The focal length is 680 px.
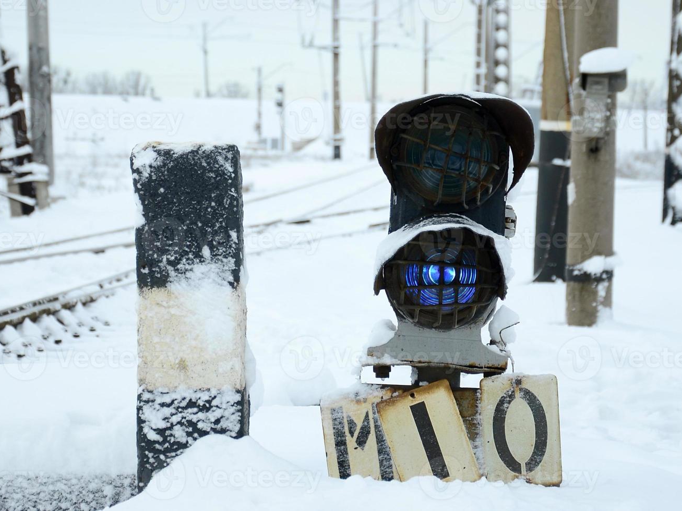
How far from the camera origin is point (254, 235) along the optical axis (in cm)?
1103

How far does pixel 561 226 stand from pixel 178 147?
5.96 meters

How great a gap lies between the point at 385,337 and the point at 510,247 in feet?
1.77

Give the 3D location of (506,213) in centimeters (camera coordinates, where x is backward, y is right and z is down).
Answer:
(-245, 59, -15)

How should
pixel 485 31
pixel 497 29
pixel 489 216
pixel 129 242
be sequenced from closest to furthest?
pixel 489 216
pixel 129 242
pixel 497 29
pixel 485 31

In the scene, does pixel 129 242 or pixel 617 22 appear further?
pixel 129 242

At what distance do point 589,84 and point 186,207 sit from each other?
4.00 metres

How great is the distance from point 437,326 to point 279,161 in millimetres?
29464

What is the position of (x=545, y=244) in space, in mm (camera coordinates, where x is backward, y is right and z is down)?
(-7442, 2227, -116)

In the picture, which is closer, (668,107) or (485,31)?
(668,107)

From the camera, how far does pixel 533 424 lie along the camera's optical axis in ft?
7.80

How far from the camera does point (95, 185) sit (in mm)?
20763

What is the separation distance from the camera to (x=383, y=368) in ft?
8.16

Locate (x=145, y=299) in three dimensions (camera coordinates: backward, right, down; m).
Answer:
(-2.50, -0.71, 0.16)

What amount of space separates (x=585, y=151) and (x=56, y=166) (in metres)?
26.7

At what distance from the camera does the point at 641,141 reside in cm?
7089

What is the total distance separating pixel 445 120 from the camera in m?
2.25

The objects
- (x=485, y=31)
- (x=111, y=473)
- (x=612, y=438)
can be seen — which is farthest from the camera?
(x=485, y=31)

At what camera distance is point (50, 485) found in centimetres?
288

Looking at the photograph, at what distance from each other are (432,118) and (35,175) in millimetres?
13567

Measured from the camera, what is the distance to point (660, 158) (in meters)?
44.4

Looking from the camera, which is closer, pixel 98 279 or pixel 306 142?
pixel 98 279

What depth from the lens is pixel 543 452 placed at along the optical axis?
237 centimetres
